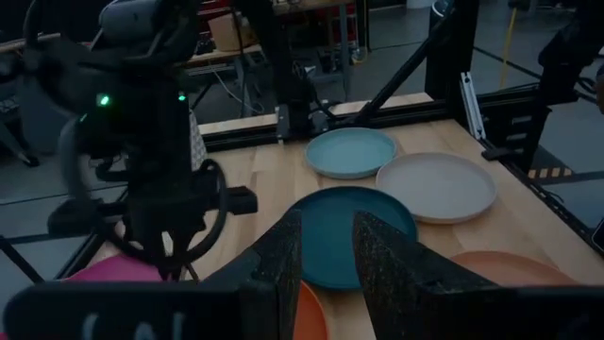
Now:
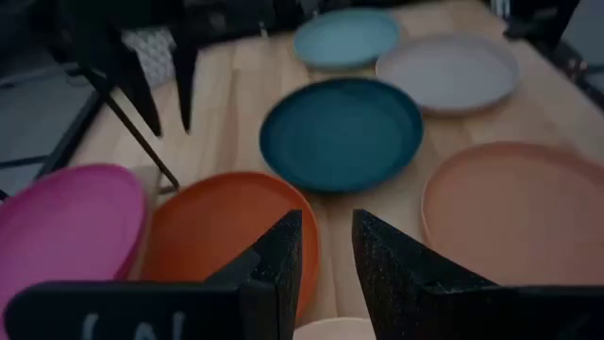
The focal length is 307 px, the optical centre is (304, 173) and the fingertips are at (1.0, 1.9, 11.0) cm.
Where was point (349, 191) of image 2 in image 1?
[355, 288]
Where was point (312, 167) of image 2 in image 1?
[322, 266]
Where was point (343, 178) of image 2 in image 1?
[349, 277]
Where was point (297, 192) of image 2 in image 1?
[310, 290]
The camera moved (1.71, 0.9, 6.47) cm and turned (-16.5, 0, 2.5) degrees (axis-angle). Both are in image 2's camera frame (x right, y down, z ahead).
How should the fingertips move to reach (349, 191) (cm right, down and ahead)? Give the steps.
In image 1: (355, 288)
Lens distortion: small
Without the rotation = (355, 288) rotated by (16.5, 0, -2.5) degrees = (355, 193)
Disparity in x = 355 − 349 = 6 px, too small to triangulate
Depth ≈ 32.0 cm
Right of the camera = (x − centre x) × depth / focal length = (349 − 304) × 32.0 / 307 = 4.7 cm
Down from the camera = (y − centre y) × depth / focal length = (191 − 173) × 32.0 / 307 = 1.9 cm
Offset = (right, down, depth) − fingertips = (4.7, 1.9, 32.0) − (1.0, 1.9, 11.0) = (3.7, 0.0, 21.0) cm
If I closed now, would that point be between the fingertips? no
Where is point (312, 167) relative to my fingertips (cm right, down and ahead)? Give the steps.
In image 1: (322, 266)
Lens distortion: small
Without the rotation = (322, 266) rotated by (16.5, 0, -2.5) degrees = (323, 174)
Disparity in x = 323 − 312 = 11 px
Pixels from centre = 323 − 304 = 19 px
Depth = (focal length × move right − pixels from centre × move ahead) / disparity = (307 × 1.71 − 19 × 6.47) / 11 = (524.97 − 122.93) / 11 = 402.04 / 11 = 36.5 cm
Right of the camera = (x − centre x) × depth / focal length = (312 − 304) × 36.5 / 307 = 1.0 cm
Down from the camera = (y − centre y) × depth / focal length = (167 − 173) × 36.5 / 307 = -0.7 cm
Offset = (right, down, depth) − fingertips = (1.0, -0.7, 36.5) − (1.0, 1.9, 11.0) = (0.0, -2.6, 25.5) cm
If I closed now, would that point be between the fingertips? no
